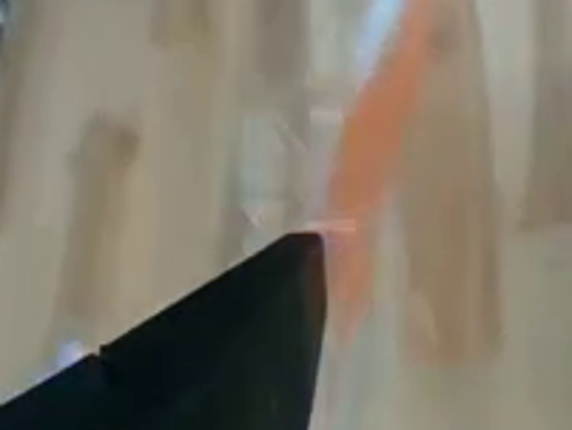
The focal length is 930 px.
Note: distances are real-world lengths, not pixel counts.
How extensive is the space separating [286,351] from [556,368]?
0.281m

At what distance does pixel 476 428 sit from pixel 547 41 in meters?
0.169

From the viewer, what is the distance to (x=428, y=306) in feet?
1.251

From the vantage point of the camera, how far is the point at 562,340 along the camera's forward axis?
0.353m

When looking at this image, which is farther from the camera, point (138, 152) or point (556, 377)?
point (138, 152)

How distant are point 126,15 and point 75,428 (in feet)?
1.527

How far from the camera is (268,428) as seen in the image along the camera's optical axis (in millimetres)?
90

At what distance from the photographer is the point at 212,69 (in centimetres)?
47.4

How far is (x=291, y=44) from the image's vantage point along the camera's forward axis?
45.9 centimetres

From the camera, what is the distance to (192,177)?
45.5cm

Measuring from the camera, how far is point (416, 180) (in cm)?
40.3

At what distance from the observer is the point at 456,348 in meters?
0.370

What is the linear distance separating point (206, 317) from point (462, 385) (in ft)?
0.968

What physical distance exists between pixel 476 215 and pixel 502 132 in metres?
0.039

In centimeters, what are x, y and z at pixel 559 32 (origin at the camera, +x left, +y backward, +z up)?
(-12.1, -39.8, 8.1)

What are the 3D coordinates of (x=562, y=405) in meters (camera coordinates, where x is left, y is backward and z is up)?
(-0.104, -0.345, -0.072)

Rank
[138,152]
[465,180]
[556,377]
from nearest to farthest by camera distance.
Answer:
[556,377] < [465,180] < [138,152]

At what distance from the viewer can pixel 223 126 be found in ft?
1.503

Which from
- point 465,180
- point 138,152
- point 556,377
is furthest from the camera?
point 138,152

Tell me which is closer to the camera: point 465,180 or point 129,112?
point 465,180

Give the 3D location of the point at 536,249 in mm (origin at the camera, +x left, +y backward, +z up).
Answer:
(-101, -369, -14)
